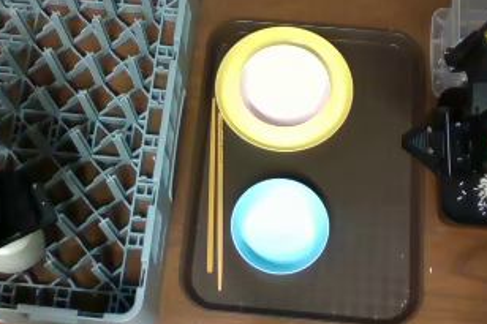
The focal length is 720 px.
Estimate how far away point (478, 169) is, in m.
0.677
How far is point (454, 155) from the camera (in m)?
0.662
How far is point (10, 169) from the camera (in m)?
0.712
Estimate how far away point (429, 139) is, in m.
0.769
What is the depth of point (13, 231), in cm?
69.9
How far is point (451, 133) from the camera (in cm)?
66.0
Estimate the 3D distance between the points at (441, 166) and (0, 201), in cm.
41.5
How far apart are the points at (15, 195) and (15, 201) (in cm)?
0.6
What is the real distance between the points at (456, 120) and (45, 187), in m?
0.405
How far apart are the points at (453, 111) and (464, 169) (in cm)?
5.6
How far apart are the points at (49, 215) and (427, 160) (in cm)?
38.1
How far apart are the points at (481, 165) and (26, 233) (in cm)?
44.1
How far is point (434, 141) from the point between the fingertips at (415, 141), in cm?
1.9
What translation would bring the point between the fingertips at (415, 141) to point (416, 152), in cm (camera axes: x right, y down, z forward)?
-0.6, 1.2, -3.0
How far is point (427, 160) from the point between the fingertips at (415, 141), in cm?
5.7
